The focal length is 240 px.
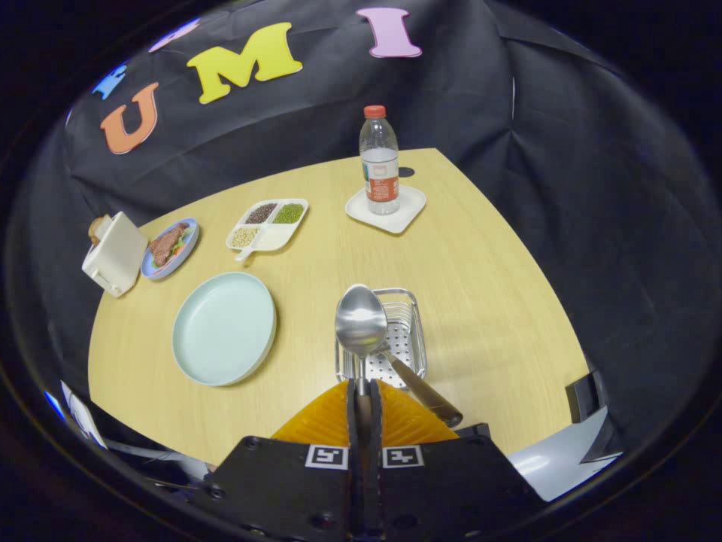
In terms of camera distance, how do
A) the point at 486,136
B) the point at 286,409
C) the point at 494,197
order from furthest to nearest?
the point at 494,197, the point at 486,136, the point at 286,409

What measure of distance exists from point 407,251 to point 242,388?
350mm

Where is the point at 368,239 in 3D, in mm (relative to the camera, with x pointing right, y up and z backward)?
(14, 64, -423)

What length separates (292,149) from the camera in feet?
2.348

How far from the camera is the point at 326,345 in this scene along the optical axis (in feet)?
0.998

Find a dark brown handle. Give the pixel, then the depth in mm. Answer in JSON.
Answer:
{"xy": [426, 391], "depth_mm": 130}

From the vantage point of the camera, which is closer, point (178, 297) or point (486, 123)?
point (178, 297)

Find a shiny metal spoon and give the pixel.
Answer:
(359, 322)

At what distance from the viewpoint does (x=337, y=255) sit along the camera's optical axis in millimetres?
406

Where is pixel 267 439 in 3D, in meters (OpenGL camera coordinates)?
(-0.036, -0.070, -0.062)

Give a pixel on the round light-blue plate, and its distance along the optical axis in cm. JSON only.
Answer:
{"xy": [225, 328], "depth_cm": 33.3}

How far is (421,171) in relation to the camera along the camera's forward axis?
55.0 cm

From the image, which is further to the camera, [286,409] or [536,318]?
[536,318]

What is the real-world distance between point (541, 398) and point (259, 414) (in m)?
0.370

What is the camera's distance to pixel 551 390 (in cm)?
19.9

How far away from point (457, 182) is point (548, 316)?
0.392 m

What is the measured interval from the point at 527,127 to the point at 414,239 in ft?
2.386

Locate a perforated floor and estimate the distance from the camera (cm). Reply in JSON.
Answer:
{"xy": [405, 339], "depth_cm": 28.2}

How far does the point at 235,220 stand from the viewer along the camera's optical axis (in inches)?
20.97

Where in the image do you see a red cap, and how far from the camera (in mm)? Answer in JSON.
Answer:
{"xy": [374, 113], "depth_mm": 289}

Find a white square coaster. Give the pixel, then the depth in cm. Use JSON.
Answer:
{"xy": [397, 224], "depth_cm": 42.4}

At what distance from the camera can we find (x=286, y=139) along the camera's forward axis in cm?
68.0

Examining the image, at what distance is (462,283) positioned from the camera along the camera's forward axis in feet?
1.094
